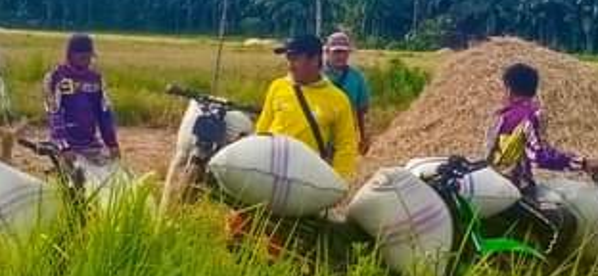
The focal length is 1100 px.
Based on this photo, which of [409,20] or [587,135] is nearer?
[587,135]

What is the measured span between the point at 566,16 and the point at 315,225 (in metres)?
52.5

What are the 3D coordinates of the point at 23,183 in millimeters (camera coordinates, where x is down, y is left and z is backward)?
(146, 893, -3541)

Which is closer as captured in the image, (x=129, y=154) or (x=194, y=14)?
(x=129, y=154)

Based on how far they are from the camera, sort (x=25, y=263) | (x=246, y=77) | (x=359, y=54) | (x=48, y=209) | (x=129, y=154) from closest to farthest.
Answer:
(x=25, y=263), (x=48, y=209), (x=129, y=154), (x=246, y=77), (x=359, y=54)

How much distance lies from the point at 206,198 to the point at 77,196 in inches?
24.7

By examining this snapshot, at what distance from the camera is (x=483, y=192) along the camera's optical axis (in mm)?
4499

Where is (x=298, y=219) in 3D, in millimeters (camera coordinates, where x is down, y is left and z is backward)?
(296, 4, -3998)

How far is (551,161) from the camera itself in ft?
16.0

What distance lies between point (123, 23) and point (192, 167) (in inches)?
1887

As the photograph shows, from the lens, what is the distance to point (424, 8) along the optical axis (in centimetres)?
5611

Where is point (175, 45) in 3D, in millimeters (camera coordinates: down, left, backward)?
(-3610, 4816, -42884)

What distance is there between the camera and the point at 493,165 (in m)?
4.98

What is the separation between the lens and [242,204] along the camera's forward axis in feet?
12.7

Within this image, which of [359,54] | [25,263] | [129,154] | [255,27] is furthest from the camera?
[255,27]

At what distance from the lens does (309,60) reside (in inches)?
192

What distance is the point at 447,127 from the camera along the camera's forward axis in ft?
34.4

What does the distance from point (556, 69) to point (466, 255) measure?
7.36m

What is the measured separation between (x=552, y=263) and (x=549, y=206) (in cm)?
36

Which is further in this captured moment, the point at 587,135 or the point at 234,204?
the point at 587,135

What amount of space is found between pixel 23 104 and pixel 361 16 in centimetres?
3133

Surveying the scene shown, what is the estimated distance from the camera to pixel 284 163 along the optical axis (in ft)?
12.5

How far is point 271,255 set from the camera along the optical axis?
11.1ft
